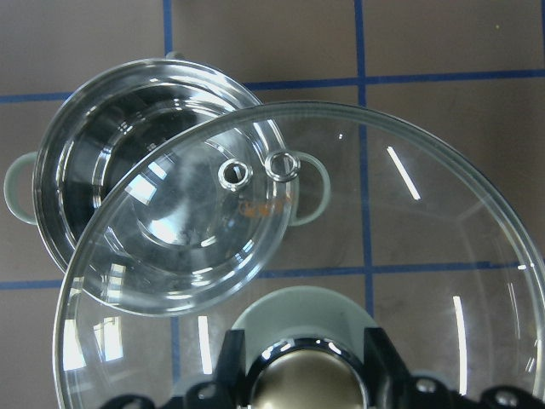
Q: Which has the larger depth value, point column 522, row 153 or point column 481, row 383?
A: Point column 522, row 153.
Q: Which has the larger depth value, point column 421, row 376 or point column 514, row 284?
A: Point column 514, row 284.
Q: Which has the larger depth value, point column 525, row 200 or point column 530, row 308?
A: Point column 525, row 200.
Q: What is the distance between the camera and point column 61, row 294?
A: Around 19.2 cm.
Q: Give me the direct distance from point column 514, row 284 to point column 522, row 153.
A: Around 34.7 cm.
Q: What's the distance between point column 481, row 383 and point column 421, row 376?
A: Around 13.8 cm.
